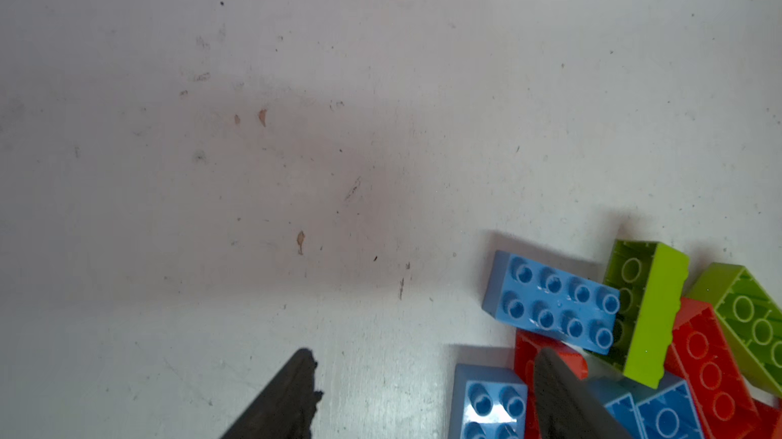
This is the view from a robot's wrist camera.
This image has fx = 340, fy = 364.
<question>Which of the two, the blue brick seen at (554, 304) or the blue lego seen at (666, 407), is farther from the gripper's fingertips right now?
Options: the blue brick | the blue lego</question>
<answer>the blue lego</answer>
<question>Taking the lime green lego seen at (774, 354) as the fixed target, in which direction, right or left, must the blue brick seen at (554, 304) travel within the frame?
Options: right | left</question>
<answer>right</answer>
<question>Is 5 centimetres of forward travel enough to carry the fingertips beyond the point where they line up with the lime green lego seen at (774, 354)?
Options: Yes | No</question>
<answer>No</answer>
